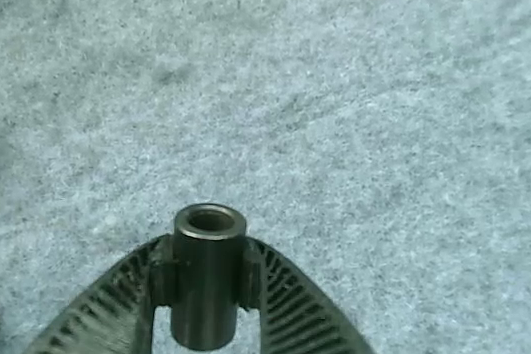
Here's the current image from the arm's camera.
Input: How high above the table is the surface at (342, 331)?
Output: 3.1 inches
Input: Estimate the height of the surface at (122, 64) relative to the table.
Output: 0.0 inches
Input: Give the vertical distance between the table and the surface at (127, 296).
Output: 3.1 inches
